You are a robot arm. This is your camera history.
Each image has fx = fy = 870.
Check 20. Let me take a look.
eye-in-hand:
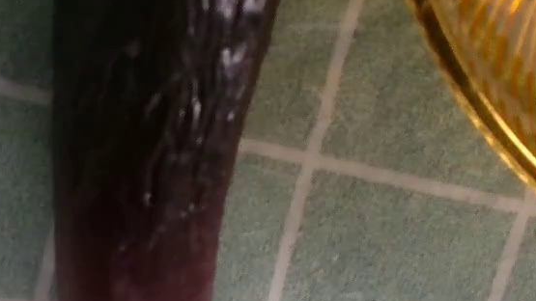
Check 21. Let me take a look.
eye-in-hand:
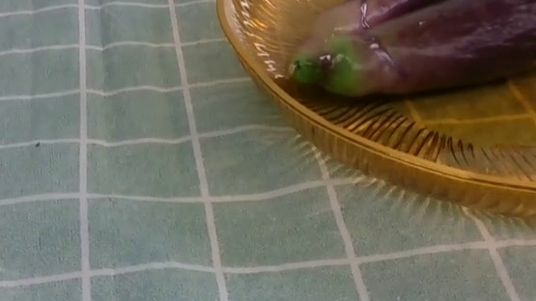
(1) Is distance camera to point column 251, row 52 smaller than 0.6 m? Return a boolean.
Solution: True
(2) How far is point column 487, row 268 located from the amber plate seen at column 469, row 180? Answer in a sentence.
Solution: The real-world distance between point column 487, row 268 and the amber plate seen at column 469, row 180 is approximately 0.033 m.
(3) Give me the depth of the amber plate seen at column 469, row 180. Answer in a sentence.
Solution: From the lens, the amber plate seen at column 469, row 180 is about 0.307 m away.
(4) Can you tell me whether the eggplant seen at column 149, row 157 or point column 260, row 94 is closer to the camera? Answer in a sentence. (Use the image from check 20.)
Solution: Between the eggplant seen at column 149, row 157 and point column 260, row 94, the one closer to the camera is the eggplant seen at column 149, row 157.
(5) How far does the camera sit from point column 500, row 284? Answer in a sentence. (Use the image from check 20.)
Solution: The camera sees point column 500, row 284 at a depth of 0.195 m.
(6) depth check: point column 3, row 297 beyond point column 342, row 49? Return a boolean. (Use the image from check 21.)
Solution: False
